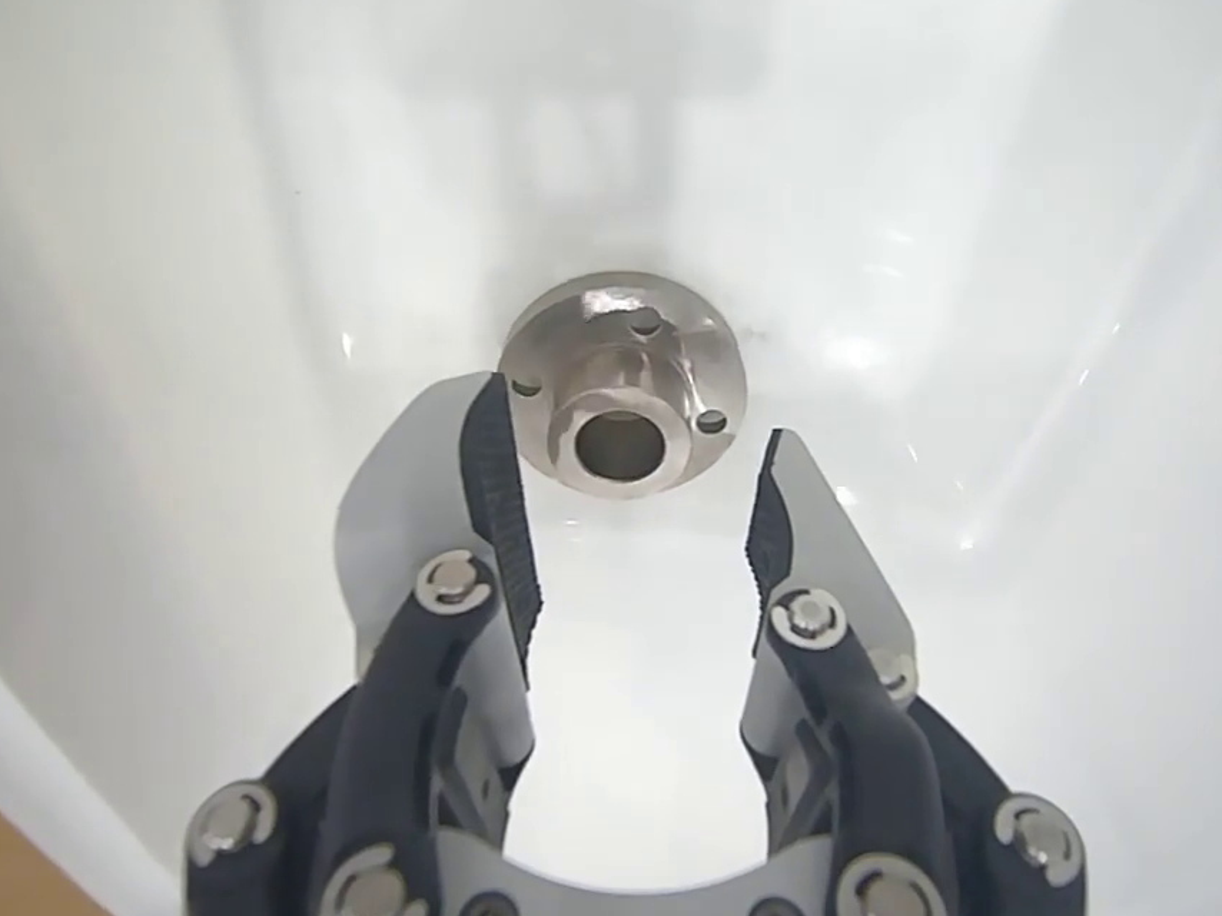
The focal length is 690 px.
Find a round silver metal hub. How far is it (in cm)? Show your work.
Pixel: (624, 387)
Endpoints: (598, 274), (652, 492)
Apparent size = √((652 − 598)² + (492 − 274)²) = 225 px
True size ≈ 4.7 cm
Distance from the camera = focal length × true size ÷ apparent size = 690 × 4.7 ÷ 225 = 14.4 cm
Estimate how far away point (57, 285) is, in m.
0.143
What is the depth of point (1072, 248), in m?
0.138
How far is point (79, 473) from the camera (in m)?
0.160
